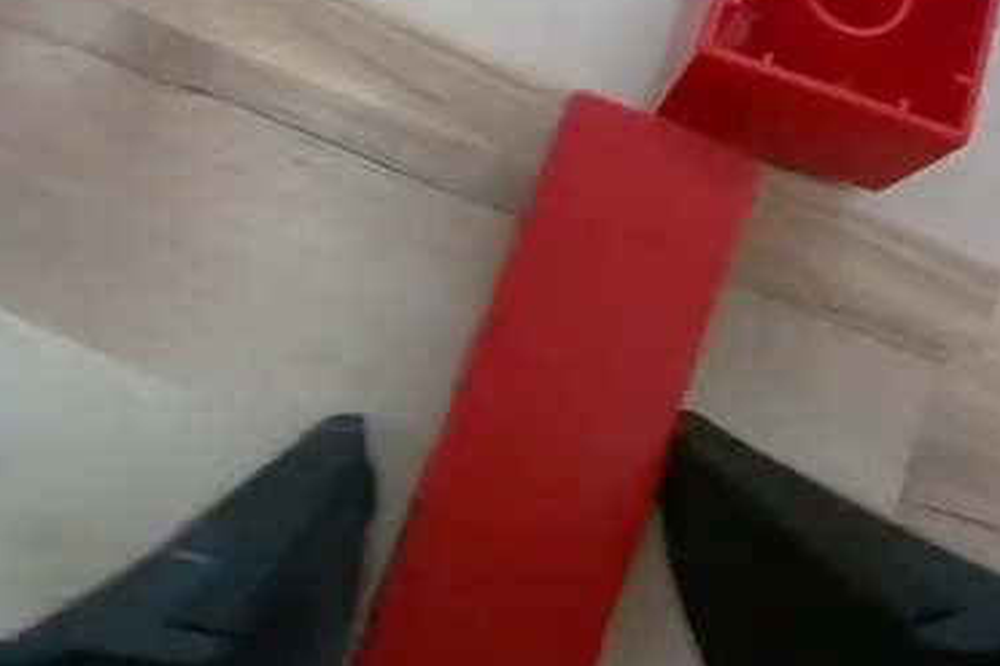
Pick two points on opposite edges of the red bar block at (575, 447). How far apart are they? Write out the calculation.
True size: about 2.0 cm
Endpoints: (454, 406), (656, 475)
Size in the image = sqrt((656 - 454)^2 + (475 - 406)^2) = 213 px
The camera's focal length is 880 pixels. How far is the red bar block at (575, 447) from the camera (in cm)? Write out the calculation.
Depth = focal length * true size / size in the image = 880 * 2.0 / 213 = 8.3 cm
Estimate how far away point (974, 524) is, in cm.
10.2
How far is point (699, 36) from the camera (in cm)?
7.9
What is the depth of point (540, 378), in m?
0.084
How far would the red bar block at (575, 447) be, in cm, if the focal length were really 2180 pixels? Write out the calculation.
Depth = focal length * true size / size in the image = 2180 * 2.0 / 213 = 20.5 cm
